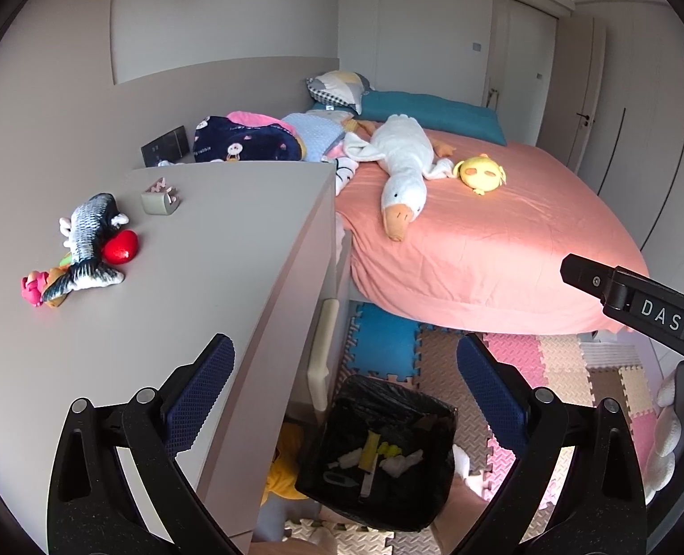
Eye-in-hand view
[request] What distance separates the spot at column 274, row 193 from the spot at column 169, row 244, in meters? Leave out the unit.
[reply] 0.150
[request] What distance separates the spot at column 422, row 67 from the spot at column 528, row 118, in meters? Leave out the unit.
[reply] 2.219
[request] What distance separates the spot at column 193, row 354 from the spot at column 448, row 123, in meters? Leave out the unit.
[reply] 1.954
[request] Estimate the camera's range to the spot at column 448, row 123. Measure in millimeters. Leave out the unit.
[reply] 1558
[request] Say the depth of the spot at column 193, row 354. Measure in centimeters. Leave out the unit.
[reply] 17.5
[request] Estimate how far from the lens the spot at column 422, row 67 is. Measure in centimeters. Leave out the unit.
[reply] 208.6
